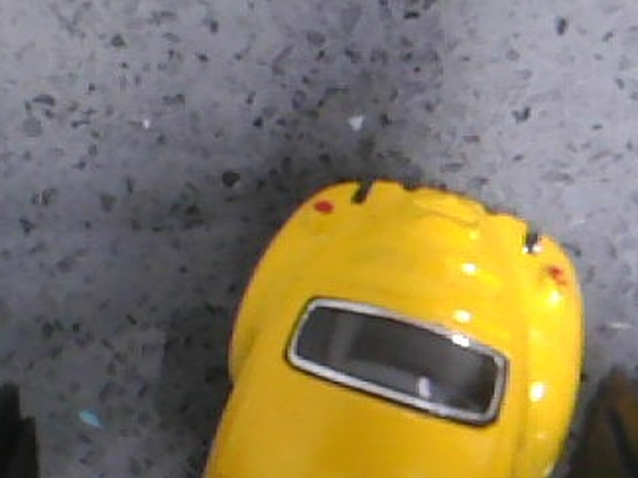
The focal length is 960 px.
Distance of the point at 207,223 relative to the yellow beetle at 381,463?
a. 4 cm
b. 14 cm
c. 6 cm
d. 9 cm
c
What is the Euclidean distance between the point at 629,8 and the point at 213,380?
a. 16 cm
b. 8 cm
b
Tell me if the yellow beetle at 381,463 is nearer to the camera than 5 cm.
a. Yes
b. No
b
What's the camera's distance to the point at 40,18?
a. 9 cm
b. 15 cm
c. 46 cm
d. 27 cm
b
